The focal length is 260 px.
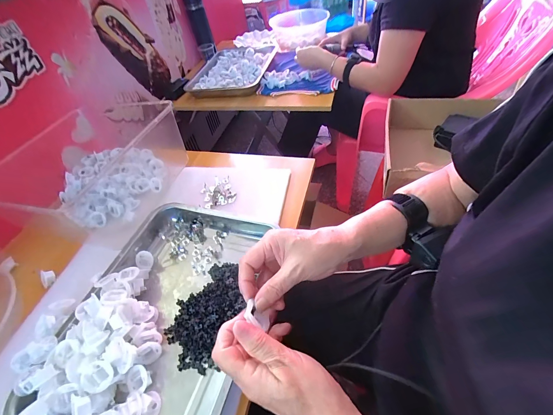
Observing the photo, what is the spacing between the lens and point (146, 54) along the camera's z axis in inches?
32.43

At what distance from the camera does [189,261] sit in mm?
473

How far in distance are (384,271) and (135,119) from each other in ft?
2.78

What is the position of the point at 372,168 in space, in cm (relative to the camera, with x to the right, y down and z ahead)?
(45.9, -18.8, 125.3)

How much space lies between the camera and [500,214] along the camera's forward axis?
21.4cm

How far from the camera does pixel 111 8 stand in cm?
70.1

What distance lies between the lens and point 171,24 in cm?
87.8

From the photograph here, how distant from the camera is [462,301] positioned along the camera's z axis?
209 mm

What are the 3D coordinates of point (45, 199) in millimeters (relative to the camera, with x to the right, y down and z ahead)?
(-550, -20, 622)

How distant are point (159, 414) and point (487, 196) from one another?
0.44 metres

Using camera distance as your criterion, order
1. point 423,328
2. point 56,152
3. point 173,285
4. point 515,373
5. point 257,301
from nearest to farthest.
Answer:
point 515,373 → point 257,301 → point 423,328 → point 173,285 → point 56,152

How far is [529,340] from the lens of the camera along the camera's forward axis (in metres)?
0.16

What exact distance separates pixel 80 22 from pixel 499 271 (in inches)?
37.12

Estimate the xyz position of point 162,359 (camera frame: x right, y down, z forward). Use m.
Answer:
(-0.164, 0.218, 0.376)

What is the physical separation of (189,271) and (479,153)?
446mm

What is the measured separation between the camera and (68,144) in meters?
0.67

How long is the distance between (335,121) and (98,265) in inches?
33.10

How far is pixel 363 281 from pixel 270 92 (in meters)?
0.62

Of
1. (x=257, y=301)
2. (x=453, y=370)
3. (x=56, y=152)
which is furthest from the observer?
(x=56, y=152)

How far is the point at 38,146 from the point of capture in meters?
0.61

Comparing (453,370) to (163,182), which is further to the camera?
(163,182)

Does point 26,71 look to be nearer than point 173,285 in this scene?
No

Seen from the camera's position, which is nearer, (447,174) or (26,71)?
(447,174)
